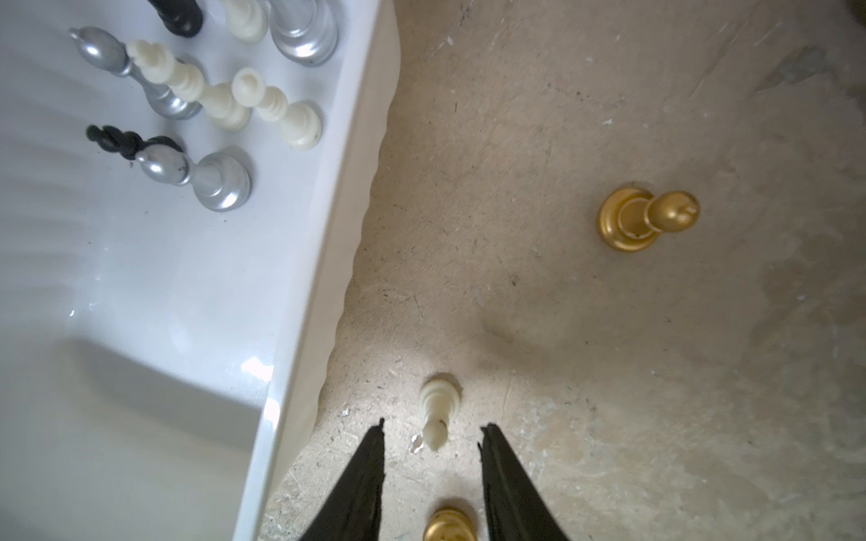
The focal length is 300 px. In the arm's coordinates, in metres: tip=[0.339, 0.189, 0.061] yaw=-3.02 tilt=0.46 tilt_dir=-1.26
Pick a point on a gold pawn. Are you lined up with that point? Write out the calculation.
Gold pawn: at (636, 217)
Where the gripper would land: (441, 387)
Offset right in the image ≈ 0.078 m
Offset up in the image ≈ 0.070 m
Image right, in the arm's axes = (cos(yaw), sin(yaw)) = (cos(-3.02), sin(-3.02)) = (-0.993, -0.121)
Image up, in the arm's axes = (-sin(yaw), cos(yaw)) = (0.121, -0.993)
Move = offset right · image right + offset up · image up = 0.078 · (-0.993, -0.121) + 0.070 · (0.121, -0.993) = (-0.069, -0.079) m
New position = tip + move = (0.339, 0.189) + (-0.069, -0.079) = (0.270, 0.110) m
Distance to move = √((-0.069)² + (-0.079)²) = 0.105 m
Lined up (within 0.02 m)? 0.105 ≥ 0.02, so no
